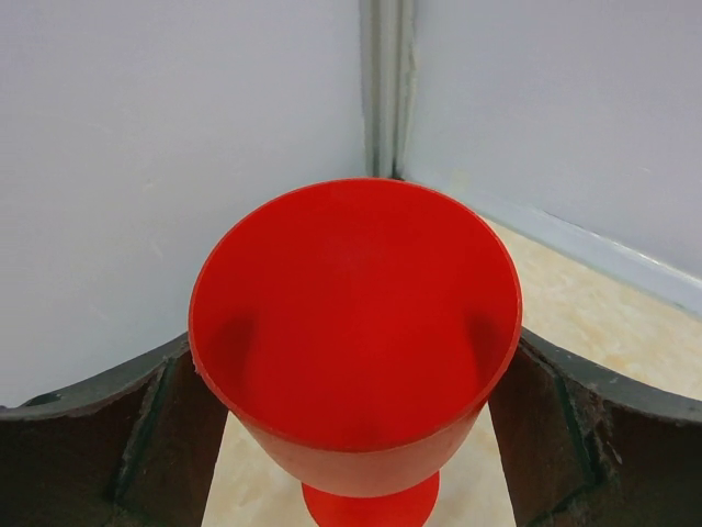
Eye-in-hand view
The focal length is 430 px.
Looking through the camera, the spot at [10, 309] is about ten inches away.
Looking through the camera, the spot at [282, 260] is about six inches away.
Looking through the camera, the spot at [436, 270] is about six inches away.
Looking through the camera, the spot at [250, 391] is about five inches away.
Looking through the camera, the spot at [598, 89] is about twelve inches away.
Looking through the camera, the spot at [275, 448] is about four inches away.
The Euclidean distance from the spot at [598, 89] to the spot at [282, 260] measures twelve inches.
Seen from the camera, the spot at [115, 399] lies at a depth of three inches.
